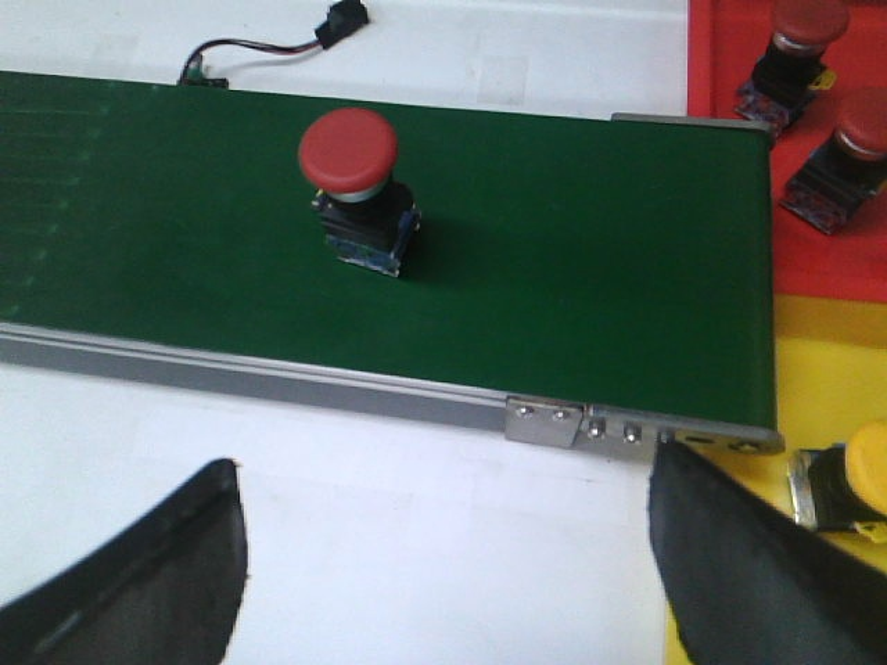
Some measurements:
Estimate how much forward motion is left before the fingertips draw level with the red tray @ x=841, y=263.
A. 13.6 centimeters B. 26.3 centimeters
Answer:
B
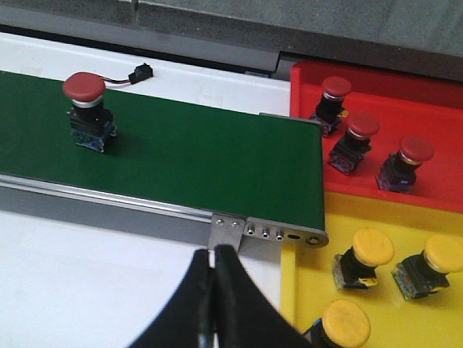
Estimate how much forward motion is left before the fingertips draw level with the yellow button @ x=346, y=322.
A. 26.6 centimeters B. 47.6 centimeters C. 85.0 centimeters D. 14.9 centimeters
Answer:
D
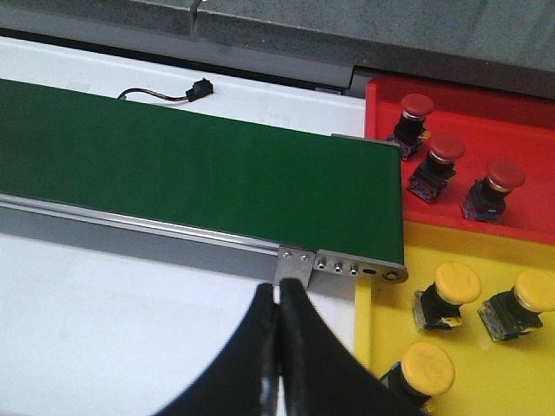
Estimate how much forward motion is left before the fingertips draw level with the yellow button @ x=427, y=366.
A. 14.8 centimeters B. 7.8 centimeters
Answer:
A
